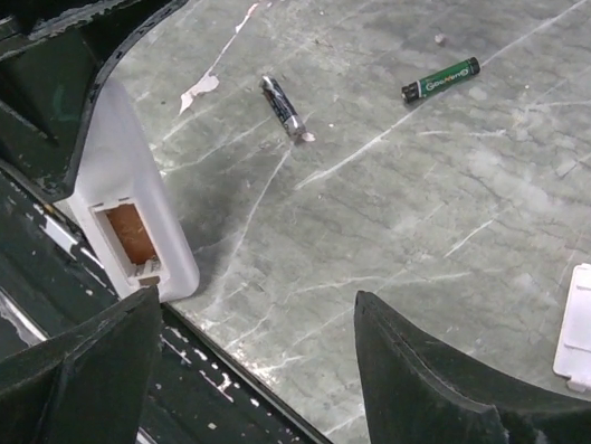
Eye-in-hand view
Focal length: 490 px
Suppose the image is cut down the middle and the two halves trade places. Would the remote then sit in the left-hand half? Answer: No
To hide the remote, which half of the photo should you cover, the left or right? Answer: Left
